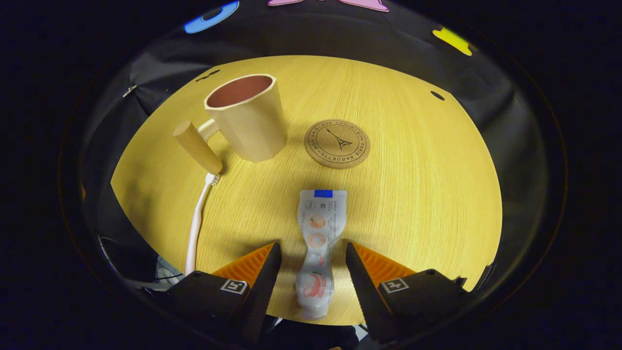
**how wide the coaster at (x=336, y=139) is?
A: 16.7cm B: 4.5cm C: 32.3cm D: 8.7cm**
D: 8.7cm

**Which has the lower depth value, the toothbrush at (x=212, y=178) or the coaster at (x=336, y=139)?
A: the toothbrush B: the coaster**
A: the toothbrush

**what is distance of the toothpaste at (x=322, y=202) to the camera
A: 14.7cm B: 65.2cm C: 31.0cm**
A: 14.7cm

